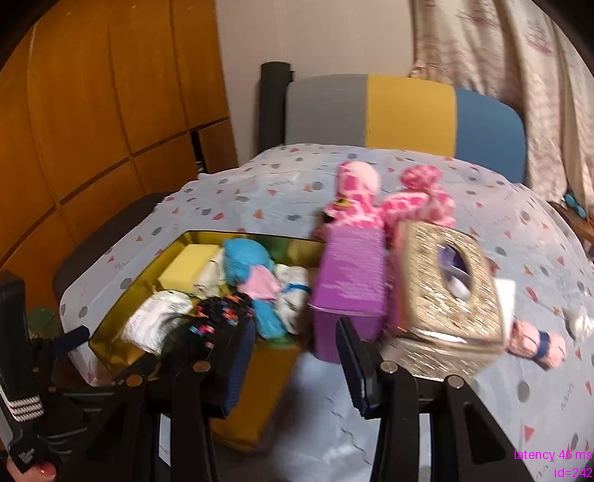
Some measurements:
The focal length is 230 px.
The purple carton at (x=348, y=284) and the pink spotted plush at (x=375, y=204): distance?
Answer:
8.2 in
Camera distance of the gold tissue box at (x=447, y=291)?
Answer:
6.7 in
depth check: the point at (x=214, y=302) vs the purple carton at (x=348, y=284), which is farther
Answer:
the point at (x=214, y=302)
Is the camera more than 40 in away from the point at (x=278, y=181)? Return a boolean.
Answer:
false
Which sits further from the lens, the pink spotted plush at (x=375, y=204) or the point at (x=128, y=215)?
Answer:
the point at (x=128, y=215)
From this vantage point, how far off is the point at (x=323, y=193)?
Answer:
22.7 in
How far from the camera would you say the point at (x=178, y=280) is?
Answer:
12.6 in
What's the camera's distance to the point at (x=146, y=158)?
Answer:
33.8 in
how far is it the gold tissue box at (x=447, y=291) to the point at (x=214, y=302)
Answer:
10.0 in
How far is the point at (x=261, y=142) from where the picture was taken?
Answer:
46.5 in
